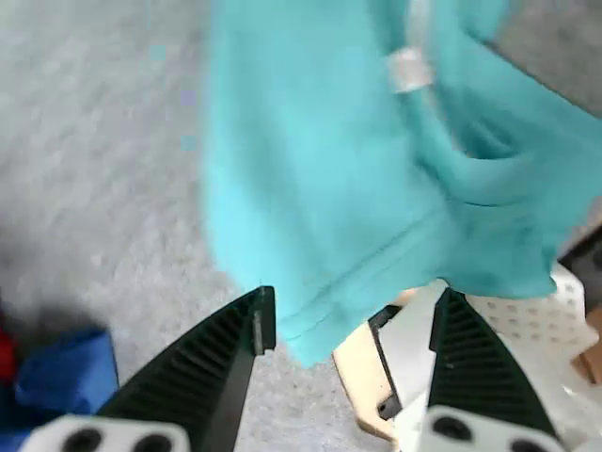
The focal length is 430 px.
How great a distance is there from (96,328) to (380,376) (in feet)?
0.514

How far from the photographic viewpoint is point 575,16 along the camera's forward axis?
0.166 metres

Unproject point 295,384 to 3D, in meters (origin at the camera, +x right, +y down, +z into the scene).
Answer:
(0.003, 0.092, 0.242)

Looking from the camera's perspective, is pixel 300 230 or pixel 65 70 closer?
pixel 65 70

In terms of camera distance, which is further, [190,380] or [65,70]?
[65,70]

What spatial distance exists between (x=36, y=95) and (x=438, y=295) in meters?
0.199

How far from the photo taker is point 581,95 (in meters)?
0.180

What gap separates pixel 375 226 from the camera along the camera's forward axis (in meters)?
0.202

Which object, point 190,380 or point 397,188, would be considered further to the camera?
point 397,188

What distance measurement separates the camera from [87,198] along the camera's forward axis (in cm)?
19.1

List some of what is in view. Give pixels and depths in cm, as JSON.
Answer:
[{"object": "teal shirt", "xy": [367, 179], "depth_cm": 19.2}]

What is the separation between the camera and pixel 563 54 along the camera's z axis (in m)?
0.172

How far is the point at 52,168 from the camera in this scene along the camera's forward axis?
0.607 ft

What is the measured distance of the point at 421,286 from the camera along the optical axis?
214 millimetres

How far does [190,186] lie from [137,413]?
12.3 centimetres

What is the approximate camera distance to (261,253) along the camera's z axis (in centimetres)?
20.6

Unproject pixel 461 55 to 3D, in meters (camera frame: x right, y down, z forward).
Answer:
(0.068, -0.066, 0.171)

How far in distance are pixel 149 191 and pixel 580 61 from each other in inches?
7.43
